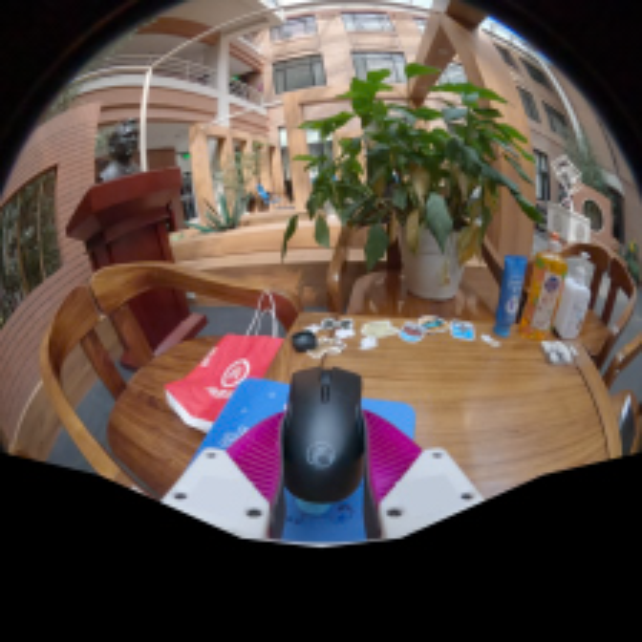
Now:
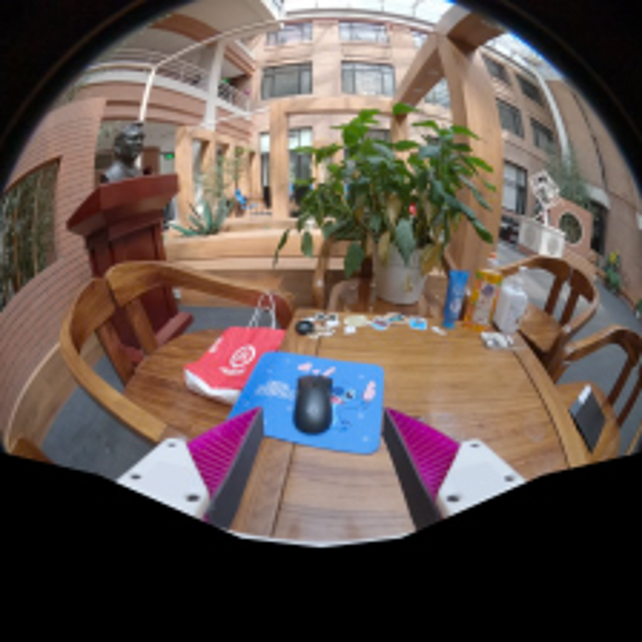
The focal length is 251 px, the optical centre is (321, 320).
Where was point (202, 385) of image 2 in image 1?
[181, 411]
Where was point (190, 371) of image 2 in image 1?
[170, 392]
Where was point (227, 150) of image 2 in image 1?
[245, 146]
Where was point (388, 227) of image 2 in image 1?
[415, 206]
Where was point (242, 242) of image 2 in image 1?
[258, 236]
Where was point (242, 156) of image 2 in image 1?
[260, 150]
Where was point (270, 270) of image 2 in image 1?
[284, 265]
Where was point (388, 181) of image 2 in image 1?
[411, 150]
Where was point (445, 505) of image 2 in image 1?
on the gripper
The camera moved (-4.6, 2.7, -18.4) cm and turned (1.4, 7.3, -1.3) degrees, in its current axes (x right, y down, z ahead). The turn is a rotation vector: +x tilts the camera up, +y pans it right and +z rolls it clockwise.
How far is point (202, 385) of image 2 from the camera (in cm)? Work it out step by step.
Same point in image 1: (181, 411)
Lens distortion: too large to triangulate
Estimated depth ~ 58.2 cm
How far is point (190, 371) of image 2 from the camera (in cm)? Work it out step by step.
Same point in image 1: (170, 392)
Lens distortion: too large to triangulate
Estimated depth ~ 61.2 cm
